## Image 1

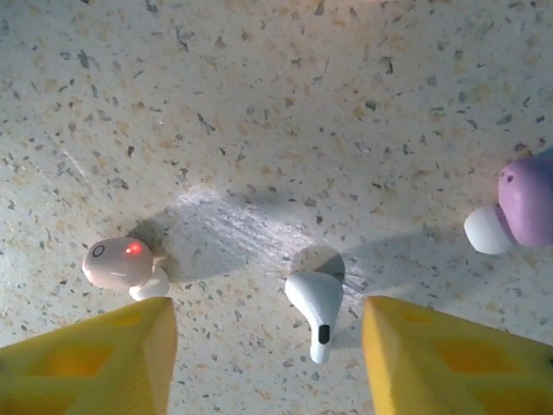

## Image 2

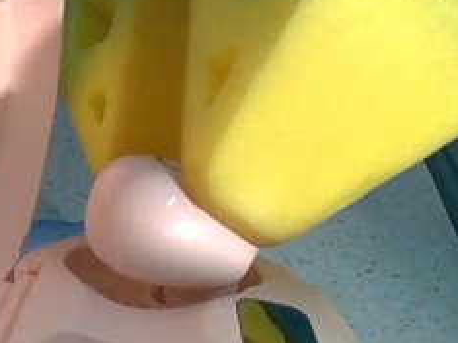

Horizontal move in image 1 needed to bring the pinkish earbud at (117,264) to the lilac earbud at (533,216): right.
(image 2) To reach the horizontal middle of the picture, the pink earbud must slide right.
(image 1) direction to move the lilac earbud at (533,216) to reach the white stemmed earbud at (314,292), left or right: left
